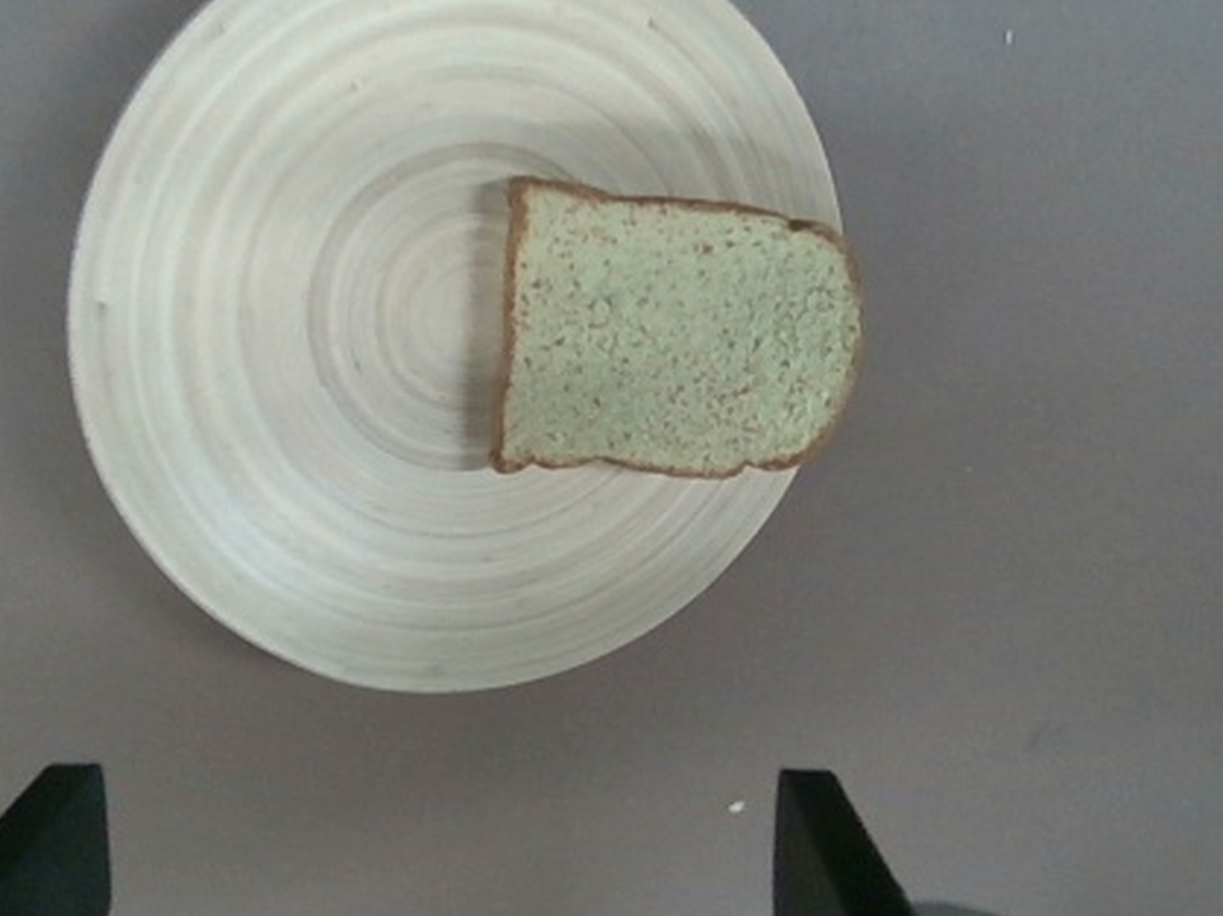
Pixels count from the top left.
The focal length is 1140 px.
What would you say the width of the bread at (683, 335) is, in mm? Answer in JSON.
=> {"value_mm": 143}
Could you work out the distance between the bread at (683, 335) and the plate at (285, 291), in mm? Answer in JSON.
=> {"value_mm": 158}
